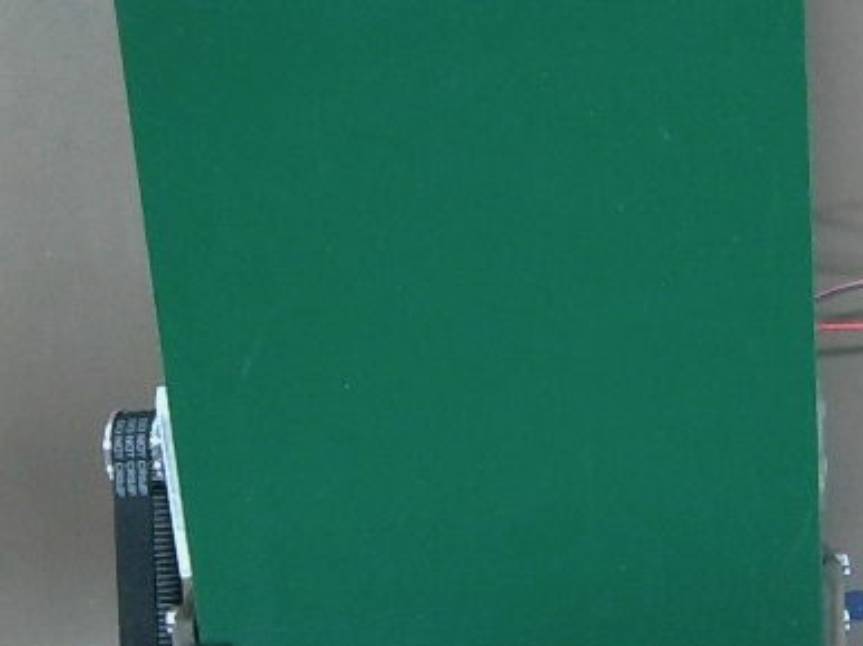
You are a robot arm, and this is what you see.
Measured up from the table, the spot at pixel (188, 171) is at 0.072 m.
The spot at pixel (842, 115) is 0.000 m above the table.
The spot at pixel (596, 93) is 0.071 m above the table.
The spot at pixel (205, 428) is 0.073 m above the table.
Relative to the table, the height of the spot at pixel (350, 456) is 0.071 m.
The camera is 0.305 m above the table.
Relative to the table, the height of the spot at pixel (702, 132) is 0.072 m.
